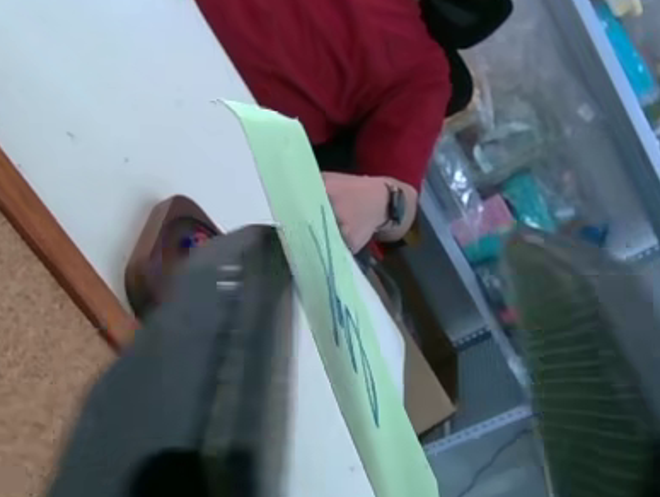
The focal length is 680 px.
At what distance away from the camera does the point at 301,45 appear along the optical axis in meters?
0.98

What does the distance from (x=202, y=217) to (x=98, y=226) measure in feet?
0.25

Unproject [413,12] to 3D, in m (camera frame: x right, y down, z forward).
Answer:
(0.139, -0.393, 1.100)

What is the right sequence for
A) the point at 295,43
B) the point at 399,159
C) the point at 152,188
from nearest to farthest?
1. the point at 152,188
2. the point at 295,43
3. the point at 399,159

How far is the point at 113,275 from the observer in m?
0.29

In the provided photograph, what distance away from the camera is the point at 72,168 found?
299 millimetres

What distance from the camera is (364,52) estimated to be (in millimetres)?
1030

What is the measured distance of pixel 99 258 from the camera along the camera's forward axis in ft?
0.94

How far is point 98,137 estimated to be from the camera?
13.02 inches

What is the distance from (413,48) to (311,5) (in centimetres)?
20.0

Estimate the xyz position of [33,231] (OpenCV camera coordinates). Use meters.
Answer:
(-0.106, -0.006, 0.240)

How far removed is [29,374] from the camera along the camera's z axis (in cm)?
21.4

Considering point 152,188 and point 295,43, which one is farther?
point 295,43

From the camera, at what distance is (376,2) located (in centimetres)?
104.0

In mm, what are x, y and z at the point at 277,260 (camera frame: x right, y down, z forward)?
(-7, 2, 96)

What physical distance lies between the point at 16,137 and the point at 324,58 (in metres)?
0.78

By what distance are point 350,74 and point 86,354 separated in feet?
2.83

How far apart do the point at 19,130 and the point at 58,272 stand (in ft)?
0.24

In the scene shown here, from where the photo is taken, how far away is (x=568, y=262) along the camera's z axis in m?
0.09

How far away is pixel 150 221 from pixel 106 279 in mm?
54

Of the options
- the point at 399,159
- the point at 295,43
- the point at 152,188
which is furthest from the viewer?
the point at 399,159

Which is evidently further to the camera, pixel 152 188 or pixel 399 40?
pixel 399 40
